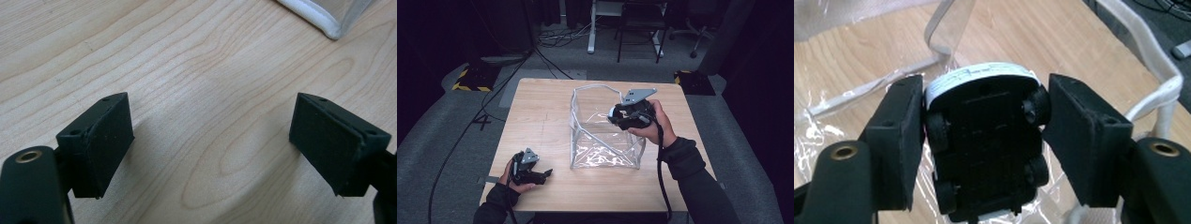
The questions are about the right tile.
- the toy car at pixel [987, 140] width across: 3.7 centimetres
